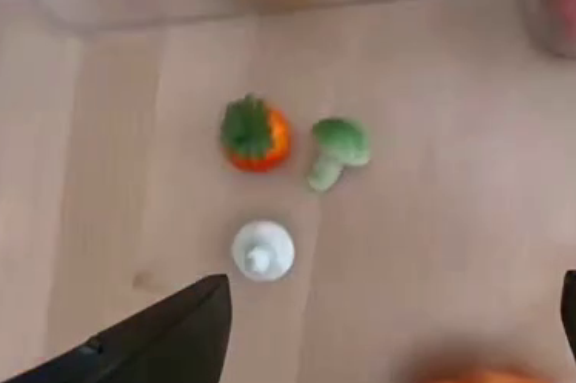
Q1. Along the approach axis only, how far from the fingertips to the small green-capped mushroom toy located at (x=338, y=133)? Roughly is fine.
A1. 13 cm

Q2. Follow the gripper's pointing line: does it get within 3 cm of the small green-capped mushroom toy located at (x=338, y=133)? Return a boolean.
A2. True

